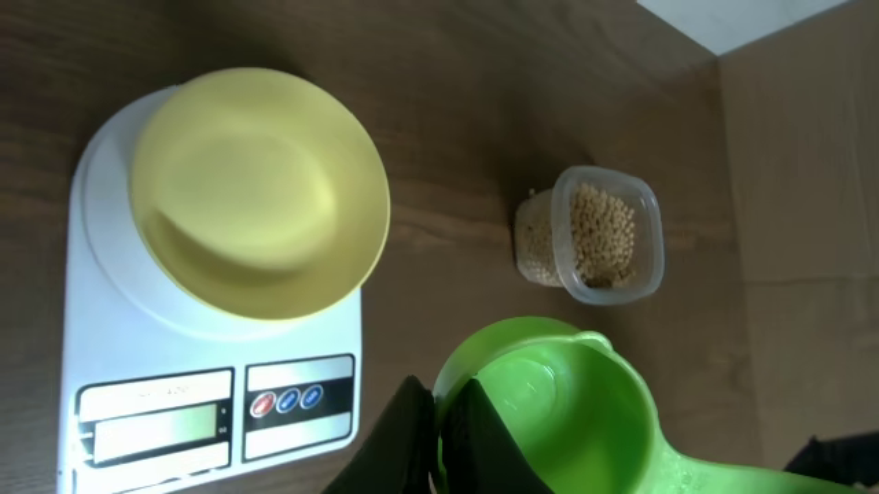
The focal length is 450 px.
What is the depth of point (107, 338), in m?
0.21
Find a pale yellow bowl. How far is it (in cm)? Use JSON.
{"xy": [258, 192], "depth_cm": 24.1}
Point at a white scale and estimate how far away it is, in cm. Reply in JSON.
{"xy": [124, 398], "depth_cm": 21.5}
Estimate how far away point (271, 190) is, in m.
0.24
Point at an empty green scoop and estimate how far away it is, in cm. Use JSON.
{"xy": [558, 410], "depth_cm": 10.9}
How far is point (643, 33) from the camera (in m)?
0.64
